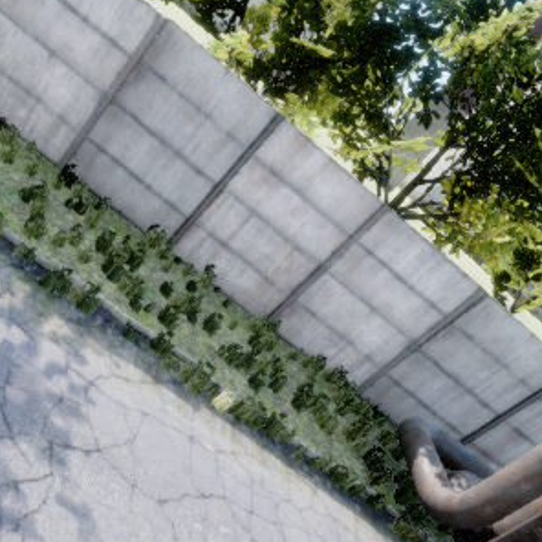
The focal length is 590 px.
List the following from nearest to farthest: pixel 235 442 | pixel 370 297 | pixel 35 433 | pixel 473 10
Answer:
pixel 35 433
pixel 235 442
pixel 370 297
pixel 473 10

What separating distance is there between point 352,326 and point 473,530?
191 inches

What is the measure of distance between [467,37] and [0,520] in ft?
50.2

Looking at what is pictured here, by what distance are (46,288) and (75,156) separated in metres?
4.50

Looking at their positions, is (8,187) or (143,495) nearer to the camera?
(143,495)

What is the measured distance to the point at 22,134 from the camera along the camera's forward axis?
11.7m

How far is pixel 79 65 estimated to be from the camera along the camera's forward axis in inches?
438

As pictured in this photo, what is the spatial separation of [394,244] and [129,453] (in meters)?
7.92

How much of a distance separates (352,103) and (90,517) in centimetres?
1110

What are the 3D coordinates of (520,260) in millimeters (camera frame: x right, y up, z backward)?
(7584, 239, -20472)

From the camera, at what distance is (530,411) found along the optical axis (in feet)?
49.2

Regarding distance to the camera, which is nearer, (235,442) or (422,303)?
(235,442)

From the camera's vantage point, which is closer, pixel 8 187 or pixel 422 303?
pixel 8 187

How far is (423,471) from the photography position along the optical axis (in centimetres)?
1106

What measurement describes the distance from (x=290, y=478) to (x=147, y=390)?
115 inches

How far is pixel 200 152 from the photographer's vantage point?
12117 millimetres

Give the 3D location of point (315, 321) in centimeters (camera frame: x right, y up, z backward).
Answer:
(91, -119, -1387)

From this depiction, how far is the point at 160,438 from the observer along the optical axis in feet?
25.9

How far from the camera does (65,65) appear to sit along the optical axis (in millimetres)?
11101

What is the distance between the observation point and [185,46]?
37.0 ft

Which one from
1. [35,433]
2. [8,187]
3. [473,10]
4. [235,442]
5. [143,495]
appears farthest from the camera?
[473,10]

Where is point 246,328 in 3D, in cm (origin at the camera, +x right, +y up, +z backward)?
(-63, -129, -1297)

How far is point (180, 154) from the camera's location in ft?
39.7
